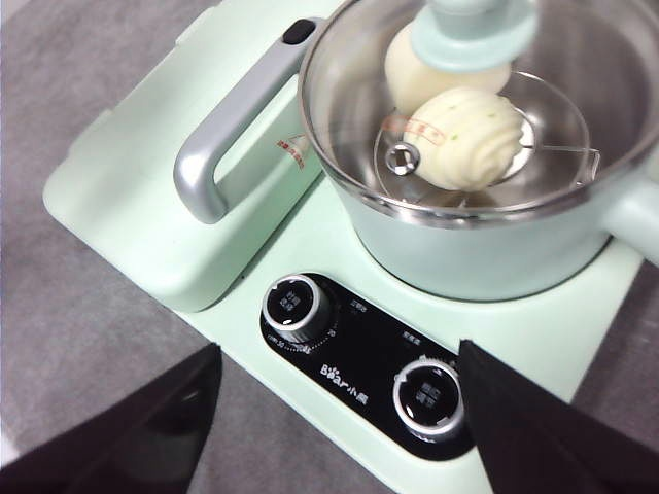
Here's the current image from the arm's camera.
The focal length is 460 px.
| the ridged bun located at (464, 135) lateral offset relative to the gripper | Right by 5.8 centimetres. |
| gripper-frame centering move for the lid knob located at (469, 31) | Right by 4.9 centimetres, then up by 8.4 centimetres. |
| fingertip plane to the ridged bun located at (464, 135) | 11.6 centimetres. |
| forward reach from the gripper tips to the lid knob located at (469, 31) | 8.9 centimetres. |
